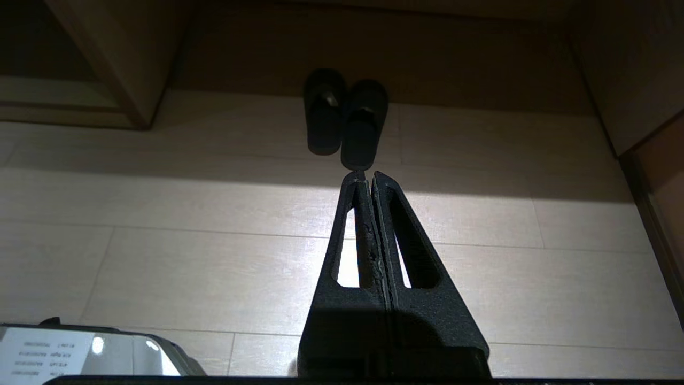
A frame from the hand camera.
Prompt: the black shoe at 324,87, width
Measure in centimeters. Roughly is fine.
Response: about 9 centimeters

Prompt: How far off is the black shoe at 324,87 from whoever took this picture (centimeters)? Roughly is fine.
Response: about 87 centimeters

